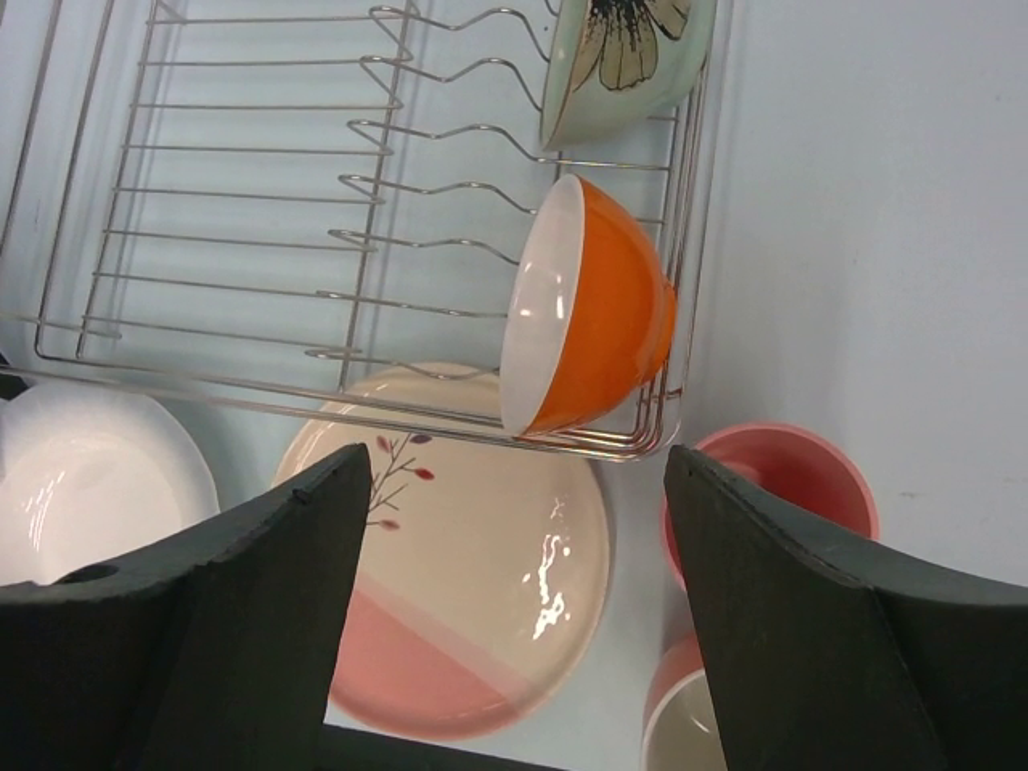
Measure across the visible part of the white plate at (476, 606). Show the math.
True size ≈ 16.4 cm
Opposite edges: (414, 735), (454, 441)
Size in the image = √((454 - 414)² + (735 - 441)²) = 297 px
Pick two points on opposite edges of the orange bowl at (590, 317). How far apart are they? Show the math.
True size ≈ 9.1 cm
Opposite edges: (567, 426), (616, 205)
Size in the image = √((616 - 567)² + (426 - 205)²) = 226 px
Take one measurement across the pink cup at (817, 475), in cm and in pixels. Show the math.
True size ≈ 5.9 cm
Opposite edges: (725, 429), (875, 504)
Size in the image = √((875 - 725)² + (504 - 429)²) = 168 px
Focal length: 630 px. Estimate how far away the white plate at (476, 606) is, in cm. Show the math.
Distance from the camera = focal length · true size / size in the image = 630 · 16.4 / 297 = 34.8 cm
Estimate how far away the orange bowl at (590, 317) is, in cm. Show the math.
Distance from the camera = focal length · true size / size in the image = 630 · 9.1 / 226 = 25.4 cm
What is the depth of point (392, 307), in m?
0.386
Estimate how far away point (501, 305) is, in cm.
37.2
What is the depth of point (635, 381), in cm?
25.9
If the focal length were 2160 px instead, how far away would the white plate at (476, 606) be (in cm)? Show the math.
Distance from the camera = focal length · true size / size in the image = 2160 · 16.4 / 297 = 119.3 cm
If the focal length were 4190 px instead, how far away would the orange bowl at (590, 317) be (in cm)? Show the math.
Distance from the camera = focal length · true size / size in the image = 4190 · 9.1 / 226 = 168.7 cm
